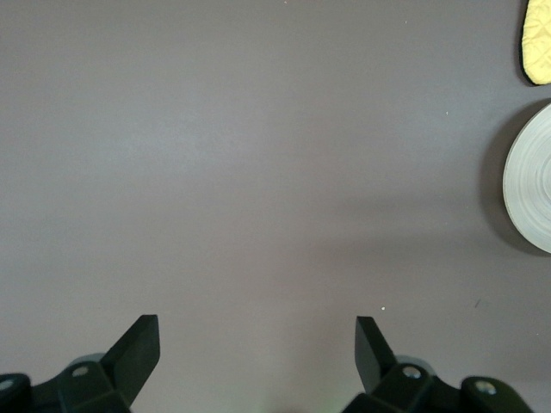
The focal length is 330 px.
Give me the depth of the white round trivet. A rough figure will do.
602 mm.
